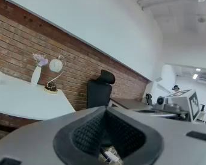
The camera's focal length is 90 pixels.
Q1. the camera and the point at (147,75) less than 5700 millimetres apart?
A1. yes

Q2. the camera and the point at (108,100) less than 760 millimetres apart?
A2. no

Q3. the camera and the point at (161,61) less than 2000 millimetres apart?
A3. no

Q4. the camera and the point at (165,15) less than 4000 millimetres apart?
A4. yes

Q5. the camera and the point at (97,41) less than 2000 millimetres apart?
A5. yes

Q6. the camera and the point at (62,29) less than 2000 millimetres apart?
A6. yes

